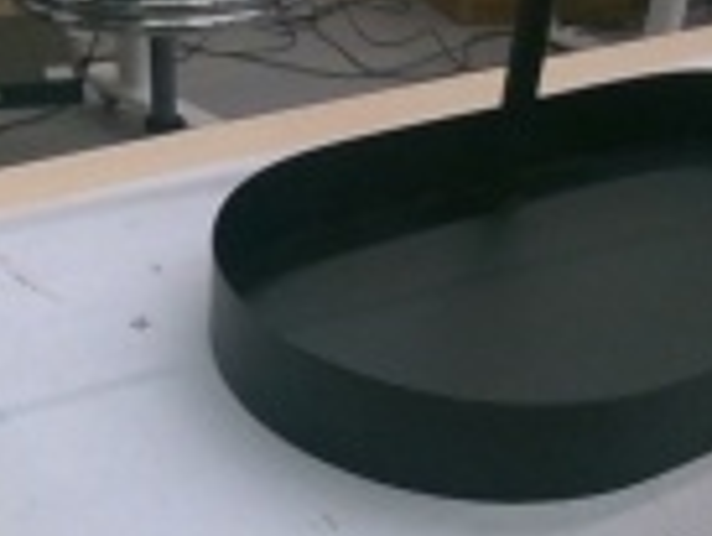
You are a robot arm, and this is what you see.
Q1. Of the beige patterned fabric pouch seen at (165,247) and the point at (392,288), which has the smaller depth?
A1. not in frame

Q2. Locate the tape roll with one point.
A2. not in this picture

